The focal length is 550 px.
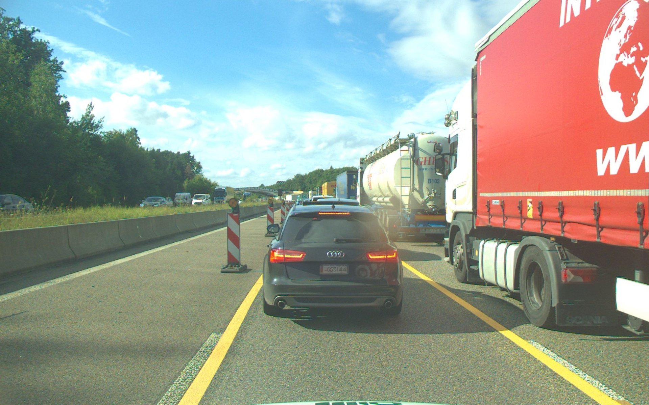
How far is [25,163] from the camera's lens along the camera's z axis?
51658mm

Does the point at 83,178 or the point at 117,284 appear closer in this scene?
the point at 117,284

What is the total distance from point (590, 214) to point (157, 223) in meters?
18.1

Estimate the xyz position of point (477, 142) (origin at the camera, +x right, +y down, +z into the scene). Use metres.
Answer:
(2.54, -0.94, 9.42)

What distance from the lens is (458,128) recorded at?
1090cm

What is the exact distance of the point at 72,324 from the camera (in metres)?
6.61

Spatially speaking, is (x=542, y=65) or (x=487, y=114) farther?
(x=487, y=114)

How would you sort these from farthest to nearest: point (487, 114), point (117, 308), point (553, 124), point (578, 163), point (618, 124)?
point (487, 114) > point (117, 308) > point (553, 124) > point (578, 163) > point (618, 124)

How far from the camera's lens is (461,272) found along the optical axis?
10451mm

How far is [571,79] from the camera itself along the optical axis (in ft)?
19.4

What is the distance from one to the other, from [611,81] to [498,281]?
13.0 feet

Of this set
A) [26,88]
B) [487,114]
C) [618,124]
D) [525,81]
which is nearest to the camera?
[618,124]

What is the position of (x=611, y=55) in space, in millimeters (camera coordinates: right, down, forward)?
(2645, -1291, 5132)

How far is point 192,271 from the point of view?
37.9ft

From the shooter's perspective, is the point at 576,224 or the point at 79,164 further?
the point at 79,164

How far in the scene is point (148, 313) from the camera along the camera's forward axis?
7.24 m

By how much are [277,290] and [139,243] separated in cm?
1332

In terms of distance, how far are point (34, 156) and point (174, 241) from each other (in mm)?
40868

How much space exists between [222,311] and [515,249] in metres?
4.18

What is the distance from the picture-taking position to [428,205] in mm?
18675

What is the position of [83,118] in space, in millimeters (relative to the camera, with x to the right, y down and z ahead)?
(-34038, -10618, 75399)

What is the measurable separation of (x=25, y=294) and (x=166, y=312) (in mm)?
2806

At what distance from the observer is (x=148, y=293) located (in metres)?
8.87
